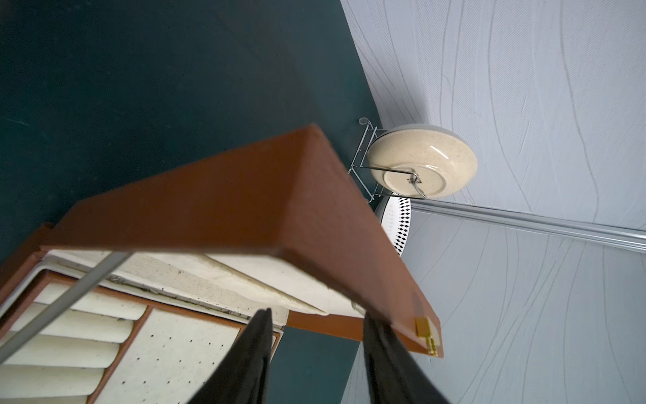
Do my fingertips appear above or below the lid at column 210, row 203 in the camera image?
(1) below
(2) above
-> 1
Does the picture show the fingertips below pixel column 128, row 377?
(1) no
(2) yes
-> 1
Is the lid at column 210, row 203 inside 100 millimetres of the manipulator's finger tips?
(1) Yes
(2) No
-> 1
